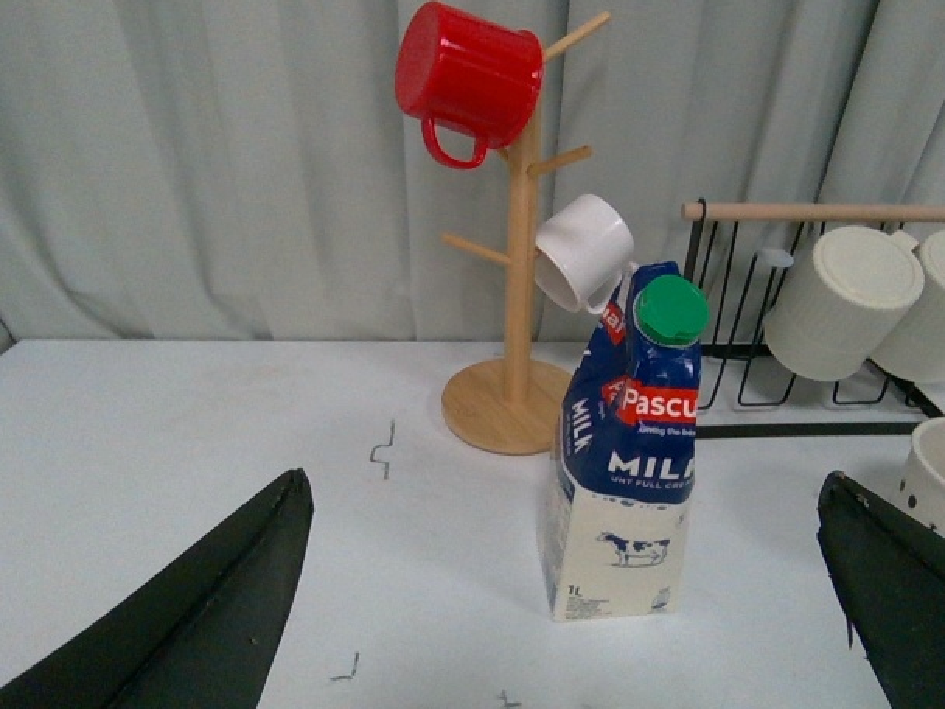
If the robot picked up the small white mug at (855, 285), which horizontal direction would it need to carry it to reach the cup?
left
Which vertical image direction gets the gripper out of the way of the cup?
down
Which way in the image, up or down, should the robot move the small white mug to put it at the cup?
up
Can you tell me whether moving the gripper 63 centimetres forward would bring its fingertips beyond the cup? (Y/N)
Y
